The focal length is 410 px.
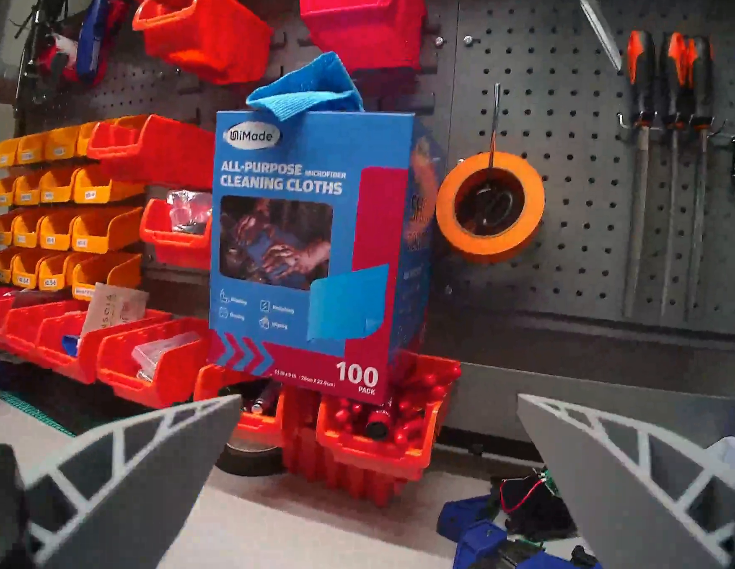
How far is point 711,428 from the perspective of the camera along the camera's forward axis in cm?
37.4

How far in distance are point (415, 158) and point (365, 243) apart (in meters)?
0.080

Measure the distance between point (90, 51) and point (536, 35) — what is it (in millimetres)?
605

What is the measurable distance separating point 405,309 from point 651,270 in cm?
28.2

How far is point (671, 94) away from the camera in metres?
0.373

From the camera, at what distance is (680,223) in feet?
1.302

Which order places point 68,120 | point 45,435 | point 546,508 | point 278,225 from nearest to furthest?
point 278,225
point 546,508
point 45,435
point 68,120

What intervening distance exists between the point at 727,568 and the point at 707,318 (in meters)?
0.473

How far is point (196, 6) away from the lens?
411mm

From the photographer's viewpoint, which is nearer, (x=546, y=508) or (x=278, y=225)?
(x=278, y=225)

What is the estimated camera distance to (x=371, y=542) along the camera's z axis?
37.2cm

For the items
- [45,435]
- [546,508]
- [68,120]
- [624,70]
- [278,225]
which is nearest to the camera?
[278,225]

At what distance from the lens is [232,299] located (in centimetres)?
37.2

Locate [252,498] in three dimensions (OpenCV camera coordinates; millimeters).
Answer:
(-128, 235, 430)

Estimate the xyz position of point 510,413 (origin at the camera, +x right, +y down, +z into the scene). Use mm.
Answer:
(162, 147, 449)

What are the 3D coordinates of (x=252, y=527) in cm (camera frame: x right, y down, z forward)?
(-11.5, 24.0, 38.1)

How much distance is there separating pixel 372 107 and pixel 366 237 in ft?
0.878

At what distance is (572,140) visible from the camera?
436mm

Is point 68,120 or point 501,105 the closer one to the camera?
point 501,105

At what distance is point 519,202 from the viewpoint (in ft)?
1.392

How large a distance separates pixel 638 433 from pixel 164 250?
47.6 centimetres

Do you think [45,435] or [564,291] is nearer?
[564,291]

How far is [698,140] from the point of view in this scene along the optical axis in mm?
380
